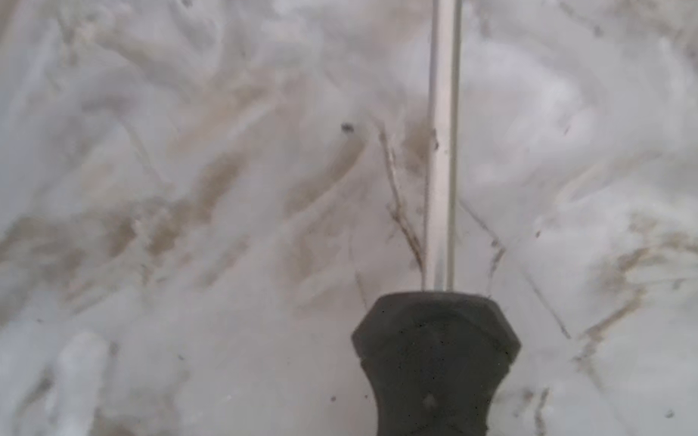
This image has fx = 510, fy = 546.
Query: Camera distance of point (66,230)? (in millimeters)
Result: Approximately 135 mm.
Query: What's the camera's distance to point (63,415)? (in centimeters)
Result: Approximately 12.9 cm.
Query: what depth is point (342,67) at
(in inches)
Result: Approximately 5.1 in.
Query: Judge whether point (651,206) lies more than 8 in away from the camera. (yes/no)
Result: No.
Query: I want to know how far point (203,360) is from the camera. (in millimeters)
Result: Approximately 126 mm.
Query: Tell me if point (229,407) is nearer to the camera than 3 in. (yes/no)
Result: No.
